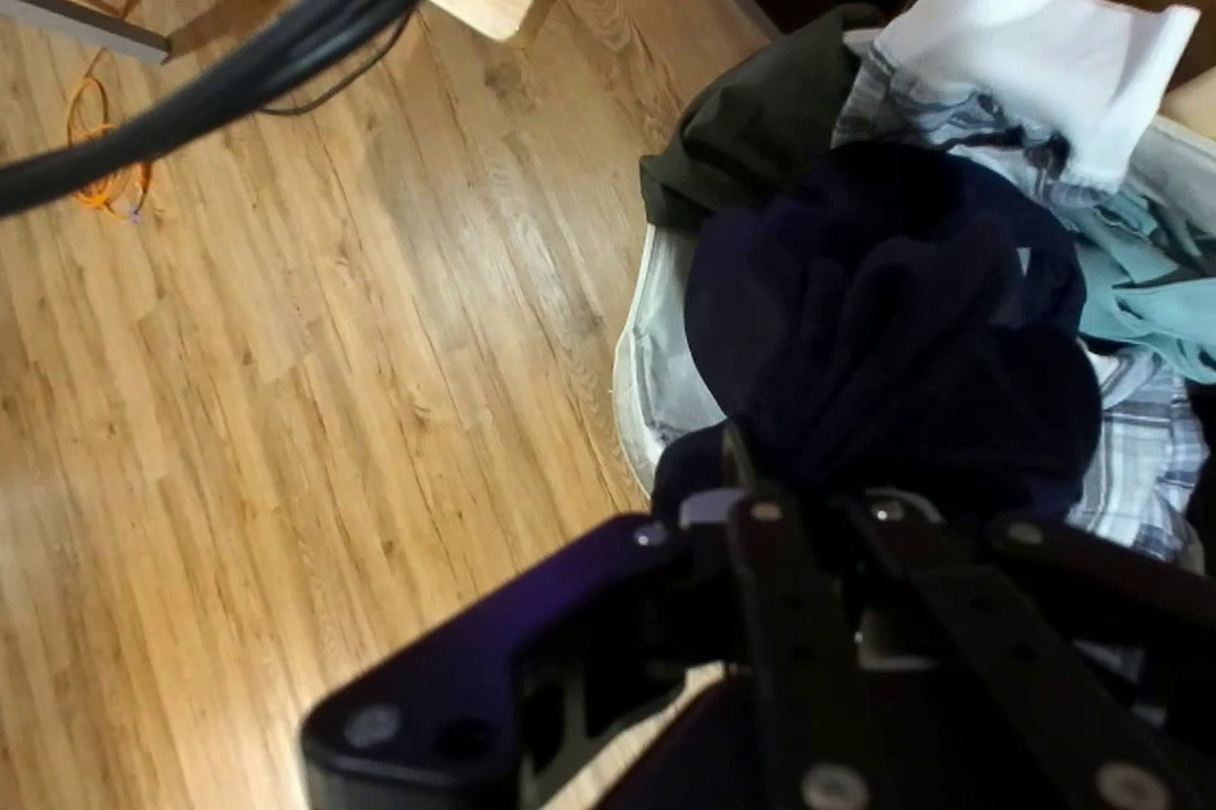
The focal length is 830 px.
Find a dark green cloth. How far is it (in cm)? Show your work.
Position in the image: (758, 120)
Edges: (646, 211), (853, 56)
Size in pixels = sqrt((853 - 646)**2 + (211 - 56)**2) = 259 px
Physical size ~ 13.3 cm
Depth = focal length * physical size / size in pixels = 830 * 13.3 / 259 = 42.6 cm
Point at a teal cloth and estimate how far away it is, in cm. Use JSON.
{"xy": [1182, 299], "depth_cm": 38.8}
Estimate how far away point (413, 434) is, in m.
1.533
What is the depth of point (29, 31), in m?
2.116
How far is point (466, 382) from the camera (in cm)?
147.5
